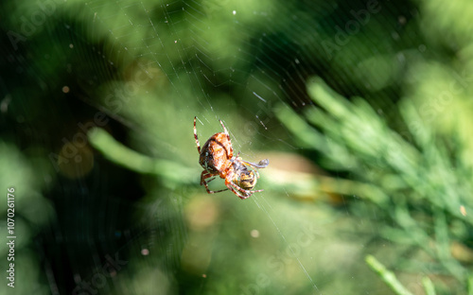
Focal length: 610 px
Question: how wide would u say the spider at (227, 164) is
Answer: 0.013 m

